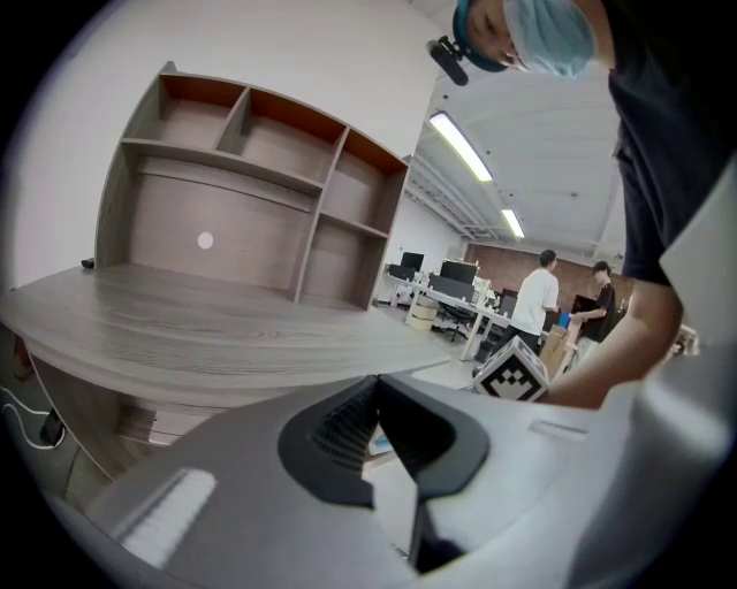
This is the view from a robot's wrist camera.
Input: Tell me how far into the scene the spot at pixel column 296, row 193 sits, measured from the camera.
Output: 48 cm.
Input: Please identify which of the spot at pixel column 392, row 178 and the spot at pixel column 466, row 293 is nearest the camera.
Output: The spot at pixel column 392, row 178.
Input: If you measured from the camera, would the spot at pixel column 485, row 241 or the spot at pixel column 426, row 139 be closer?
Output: The spot at pixel column 426, row 139.
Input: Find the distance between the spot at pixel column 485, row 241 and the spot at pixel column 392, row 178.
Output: 497 cm.
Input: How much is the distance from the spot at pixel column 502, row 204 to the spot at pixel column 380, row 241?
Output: 348 cm.
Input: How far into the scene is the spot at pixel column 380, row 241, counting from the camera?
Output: 60 cm.
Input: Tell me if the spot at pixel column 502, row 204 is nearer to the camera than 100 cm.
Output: Nope.
